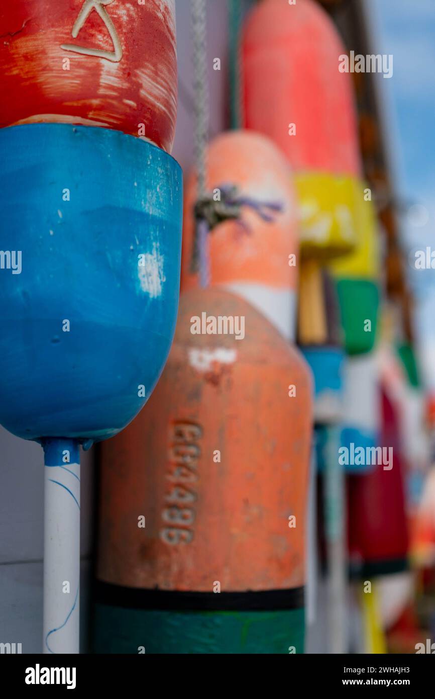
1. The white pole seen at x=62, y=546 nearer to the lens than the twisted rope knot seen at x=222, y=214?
Yep
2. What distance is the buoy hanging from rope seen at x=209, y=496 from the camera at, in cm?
85.4cm
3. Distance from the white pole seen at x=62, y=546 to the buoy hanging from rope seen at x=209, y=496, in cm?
16.5cm
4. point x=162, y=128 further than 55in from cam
Nope
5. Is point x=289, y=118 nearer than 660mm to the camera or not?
Nope
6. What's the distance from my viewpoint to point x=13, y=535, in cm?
83.6cm
